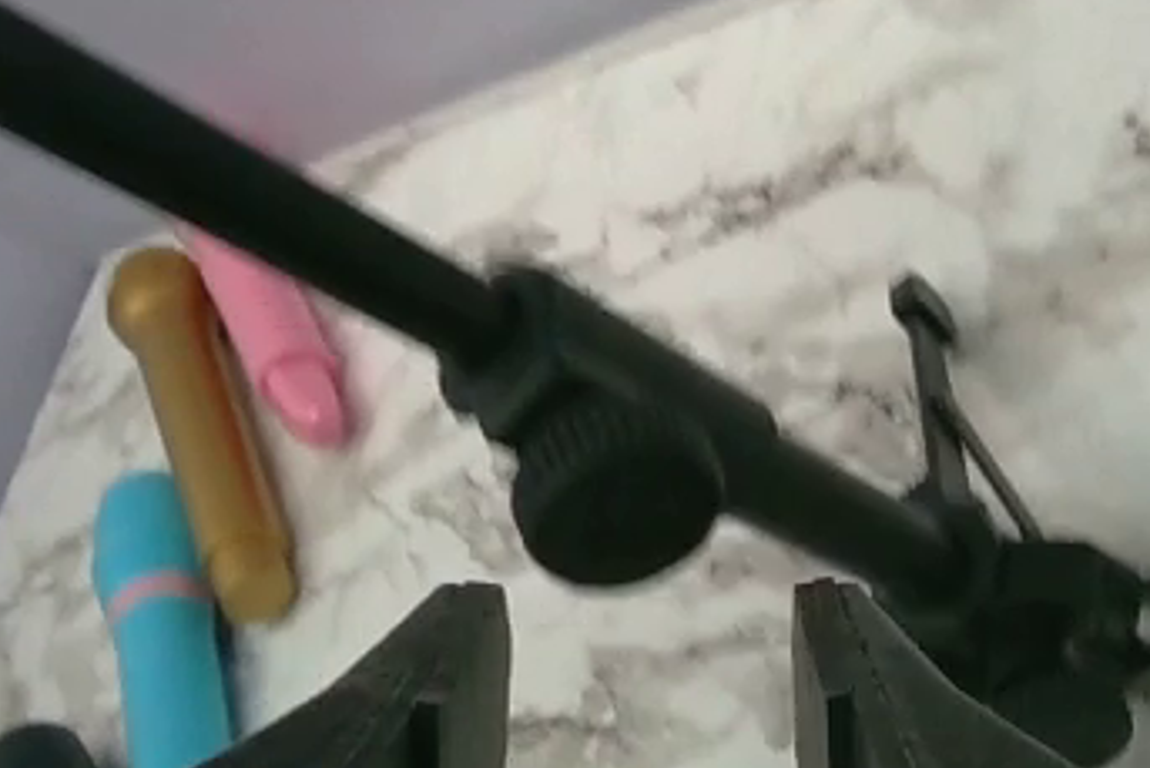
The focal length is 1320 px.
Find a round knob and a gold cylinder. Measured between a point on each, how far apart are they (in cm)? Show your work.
Round knob: pixel (618, 494), depth: about 13.7 cm
Gold cylinder: pixel (165, 316), depth: about 56.3 cm
Offset across the image: about 23.0 cm
Depth offset = 56.3 - 13.7 = 42.6 cm
Straight-line distance = sqrt(offset across the image^2 + depth offset^2) = sqrt(23.0^2 + 42.6^2) = 48.4 cm
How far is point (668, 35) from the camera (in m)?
0.449
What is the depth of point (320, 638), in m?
0.446
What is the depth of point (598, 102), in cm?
46.4
